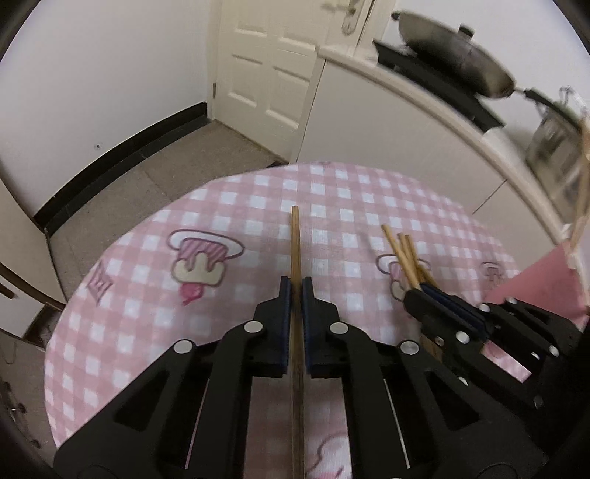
[INFO] farther one between the point at <269, 183> and the single wooden chopstick located at <295, 240>: the point at <269, 183>
[INFO] farther one between the pink checked cloth located at <129, 317> and the closed door located at <269, 74>: the closed door
[INFO] farther one between the point at <196, 363> and the point at <333, 281>: the point at <333, 281>
[INFO] farther one between the point at <285, 297> and the point at <475, 170>: the point at <475, 170>
